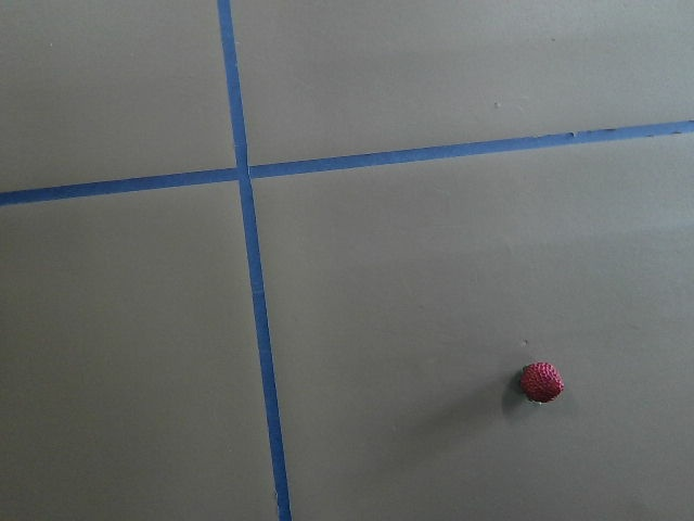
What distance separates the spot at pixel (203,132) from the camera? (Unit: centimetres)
about 38.5 centimetres

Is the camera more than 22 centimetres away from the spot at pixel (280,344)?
yes

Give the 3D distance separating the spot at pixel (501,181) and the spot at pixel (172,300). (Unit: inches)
about 10.7 inches

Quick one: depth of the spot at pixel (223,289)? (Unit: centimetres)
about 38.5 centimetres

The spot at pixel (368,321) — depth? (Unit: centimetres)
about 39.2 centimetres

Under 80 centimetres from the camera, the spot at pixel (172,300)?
yes

